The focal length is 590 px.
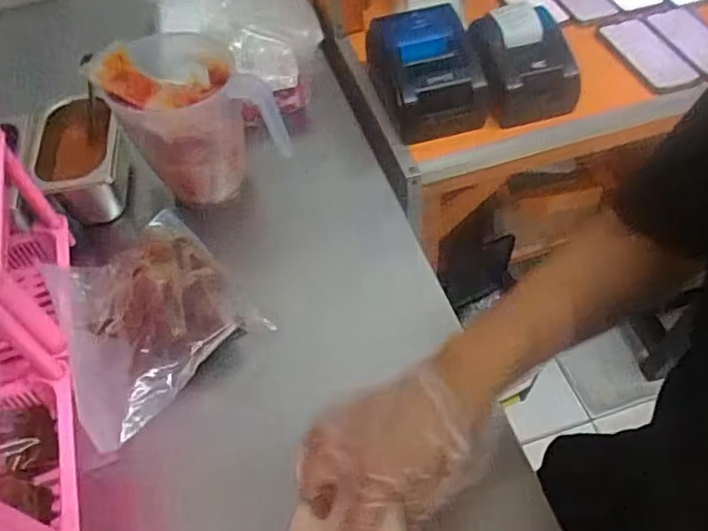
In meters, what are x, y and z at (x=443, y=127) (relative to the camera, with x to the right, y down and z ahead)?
(0.122, -0.192, 0.811)

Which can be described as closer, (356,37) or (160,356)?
(160,356)

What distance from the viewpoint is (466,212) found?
0.880m

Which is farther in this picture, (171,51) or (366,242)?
(366,242)

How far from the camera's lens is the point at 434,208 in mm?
850

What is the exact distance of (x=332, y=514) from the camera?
442 millimetres

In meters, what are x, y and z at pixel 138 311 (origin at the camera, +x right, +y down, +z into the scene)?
(-0.227, 0.048, 0.615)

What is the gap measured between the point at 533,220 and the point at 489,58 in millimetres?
526

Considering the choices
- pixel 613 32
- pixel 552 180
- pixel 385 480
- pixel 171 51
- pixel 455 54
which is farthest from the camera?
pixel 552 180

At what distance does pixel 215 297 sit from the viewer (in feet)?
2.162

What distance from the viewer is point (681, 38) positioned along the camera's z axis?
957mm

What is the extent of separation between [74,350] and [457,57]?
1.967ft

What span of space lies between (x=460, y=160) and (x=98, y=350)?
0.509 metres

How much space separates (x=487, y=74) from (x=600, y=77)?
0.279m

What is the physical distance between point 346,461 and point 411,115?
0.525 meters

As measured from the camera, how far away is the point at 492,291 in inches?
52.89

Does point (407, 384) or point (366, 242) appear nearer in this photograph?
point (407, 384)

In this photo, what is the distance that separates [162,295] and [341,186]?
1.130 ft

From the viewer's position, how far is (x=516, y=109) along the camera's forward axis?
0.822 meters

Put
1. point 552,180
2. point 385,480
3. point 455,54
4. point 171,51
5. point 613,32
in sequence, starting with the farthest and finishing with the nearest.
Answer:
1. point 552,180
2. point 613,32
3. point 455,54
4. point 171,51
5. point 385,480

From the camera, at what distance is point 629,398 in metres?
1.432

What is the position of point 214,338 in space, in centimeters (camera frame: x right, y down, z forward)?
(-14.2, 7.4, 59.9)

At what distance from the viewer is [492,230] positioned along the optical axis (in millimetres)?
1239
